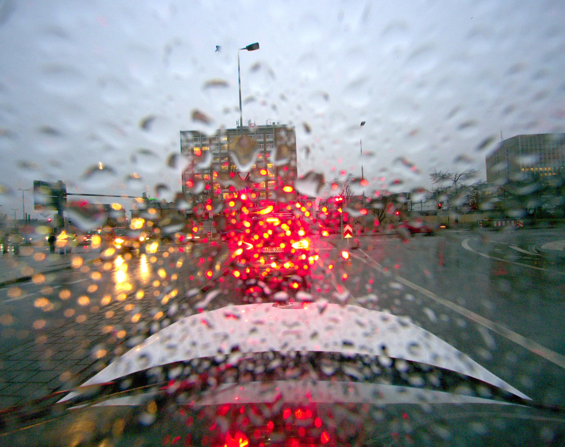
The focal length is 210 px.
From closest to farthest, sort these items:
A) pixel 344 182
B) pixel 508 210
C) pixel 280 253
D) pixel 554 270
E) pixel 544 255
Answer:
pixel 280 253 < pixel 554 270 < pixel 544 255 < pixel 344 182 < pixel 508 210

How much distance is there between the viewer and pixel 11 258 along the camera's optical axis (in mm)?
15751

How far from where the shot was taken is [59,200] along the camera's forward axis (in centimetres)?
1803

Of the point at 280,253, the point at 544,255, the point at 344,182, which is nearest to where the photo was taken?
the point at 280,253

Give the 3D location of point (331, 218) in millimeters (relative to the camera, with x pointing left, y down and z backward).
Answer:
(-2717, -227, -12661)

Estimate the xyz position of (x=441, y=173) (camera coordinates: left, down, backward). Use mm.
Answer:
(-32752, -10168, -44802)

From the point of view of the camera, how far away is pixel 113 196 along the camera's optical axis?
72.5ft

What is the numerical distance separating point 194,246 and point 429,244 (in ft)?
85.0

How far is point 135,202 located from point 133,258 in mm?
45173

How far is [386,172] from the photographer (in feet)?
38.1

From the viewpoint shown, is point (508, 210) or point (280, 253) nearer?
point (280, 253)

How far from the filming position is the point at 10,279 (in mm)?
7247

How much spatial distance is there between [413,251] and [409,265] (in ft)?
11.6

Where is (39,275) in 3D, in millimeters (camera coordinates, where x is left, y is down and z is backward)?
(9452, 1994, -8106)

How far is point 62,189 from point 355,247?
24505 millimetres

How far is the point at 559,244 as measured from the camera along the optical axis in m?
10.00

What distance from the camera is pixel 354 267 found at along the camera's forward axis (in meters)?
12.1

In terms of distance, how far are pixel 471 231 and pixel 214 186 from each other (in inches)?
995

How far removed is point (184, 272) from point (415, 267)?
7.22 metres

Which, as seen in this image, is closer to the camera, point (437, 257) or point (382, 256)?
point (437, 257)

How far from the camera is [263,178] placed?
12.9m

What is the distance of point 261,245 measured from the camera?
15.9 ft

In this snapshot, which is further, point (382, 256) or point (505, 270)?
point (382, 256)
